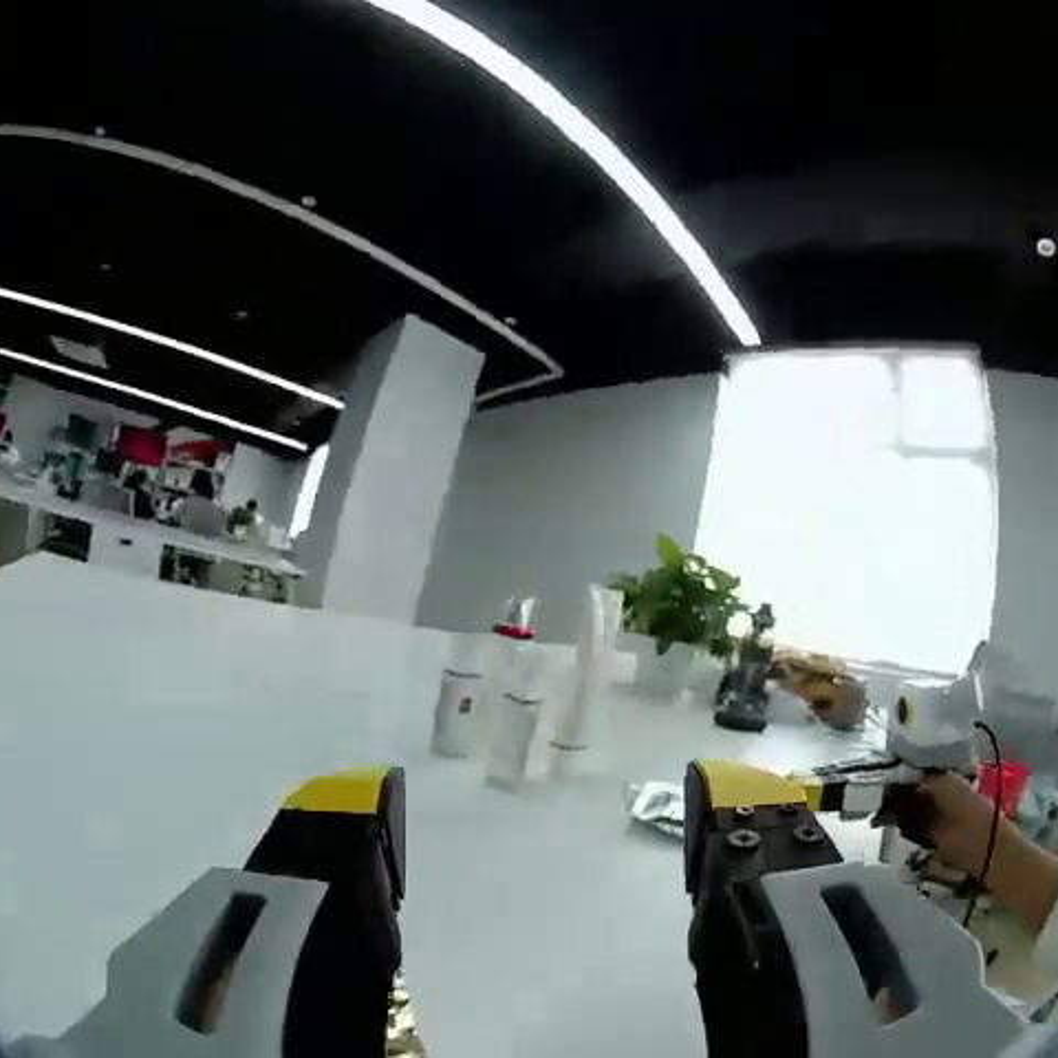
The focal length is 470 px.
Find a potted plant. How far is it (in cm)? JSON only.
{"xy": [679, 605], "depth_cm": 102.7}
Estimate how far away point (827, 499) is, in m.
2.105
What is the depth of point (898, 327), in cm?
188.9
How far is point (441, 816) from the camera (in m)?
0.291
